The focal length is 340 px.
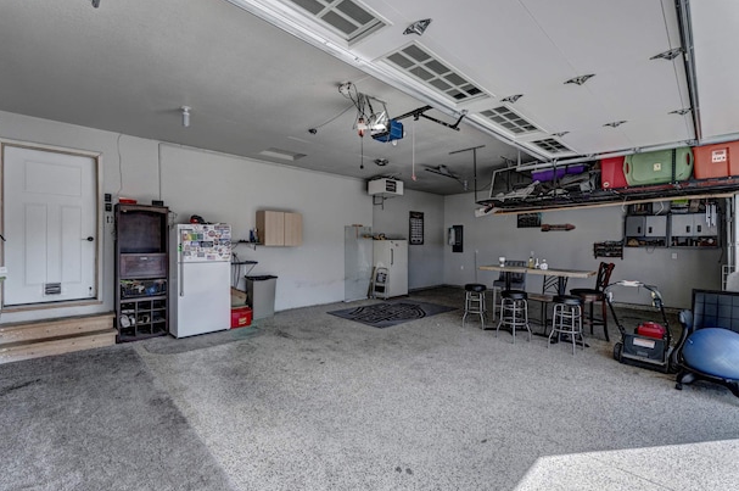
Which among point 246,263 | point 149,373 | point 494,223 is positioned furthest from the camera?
point 494,223

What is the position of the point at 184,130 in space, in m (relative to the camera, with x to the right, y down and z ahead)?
(-2.66, -1.64, 4.82)

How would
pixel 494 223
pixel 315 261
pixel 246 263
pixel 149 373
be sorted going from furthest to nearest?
1. pixel 494 223
2. pixel 315 261
3. pixel 246 263
4. pixel 149 373

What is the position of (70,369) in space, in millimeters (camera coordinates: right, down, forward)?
(-3263, 1350, 3625)

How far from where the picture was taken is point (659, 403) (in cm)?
304

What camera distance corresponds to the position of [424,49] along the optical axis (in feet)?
7.67

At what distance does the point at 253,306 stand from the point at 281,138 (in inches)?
115

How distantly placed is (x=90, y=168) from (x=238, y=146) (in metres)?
2.06

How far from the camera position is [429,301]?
800cm

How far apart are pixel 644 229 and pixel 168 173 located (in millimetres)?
8971

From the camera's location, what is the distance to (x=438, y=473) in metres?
2.10

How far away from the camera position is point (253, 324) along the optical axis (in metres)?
5.72

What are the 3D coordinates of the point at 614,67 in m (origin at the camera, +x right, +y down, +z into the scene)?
(1.78, -1.30, 2.52)

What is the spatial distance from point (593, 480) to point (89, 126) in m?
6.58

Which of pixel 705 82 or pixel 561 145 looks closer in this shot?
pixel 705 82

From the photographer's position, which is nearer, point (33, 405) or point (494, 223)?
point (33, 405)

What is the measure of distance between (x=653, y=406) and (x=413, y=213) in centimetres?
727

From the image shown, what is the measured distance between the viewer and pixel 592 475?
6.87ft

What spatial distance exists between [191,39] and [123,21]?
1.45 feet

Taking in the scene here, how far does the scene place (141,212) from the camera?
512 centimetres

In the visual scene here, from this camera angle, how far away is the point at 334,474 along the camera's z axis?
208cm

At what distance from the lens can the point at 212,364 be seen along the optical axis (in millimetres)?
3851
